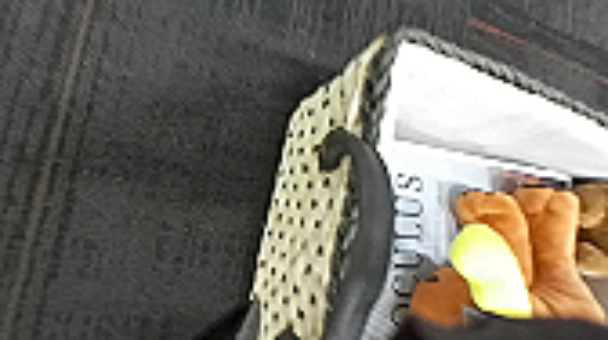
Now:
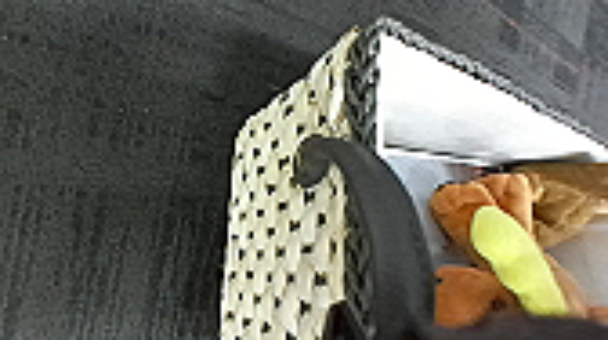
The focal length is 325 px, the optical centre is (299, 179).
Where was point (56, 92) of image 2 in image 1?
[126, 218]
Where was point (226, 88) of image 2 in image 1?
hidden
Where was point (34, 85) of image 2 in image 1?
[107, 213]
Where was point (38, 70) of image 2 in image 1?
[111, 199]
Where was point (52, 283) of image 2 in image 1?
out of view
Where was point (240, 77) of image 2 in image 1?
hidden
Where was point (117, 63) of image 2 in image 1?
[183, 183]
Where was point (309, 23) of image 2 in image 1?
hidden
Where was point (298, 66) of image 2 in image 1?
hidden
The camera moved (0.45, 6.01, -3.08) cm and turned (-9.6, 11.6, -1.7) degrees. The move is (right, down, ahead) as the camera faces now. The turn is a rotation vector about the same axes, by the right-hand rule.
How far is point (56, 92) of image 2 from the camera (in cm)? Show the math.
In image 1: (126, 218)
Lens distortion: small
Corrected for the turn = (126, 218) rotated by (9.6, -11.6, 1.7) degrees = (31, 158)
Shift in y = 158 - 92 = 66 px
Pixels from centre = 158 - 179 = -21 px
Depth = (focal length * move down - pixels from centre * move ahead) / shift = (325 * 6.01 - (-21) * (-3.08)) / 66 = (1953.25 - 64.68) / 66 = 1888.57 / 66 = 28.6 cm
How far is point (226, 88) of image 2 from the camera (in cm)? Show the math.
In image 1: hidden, so can't triangulate
Depth: about 35.9 cm
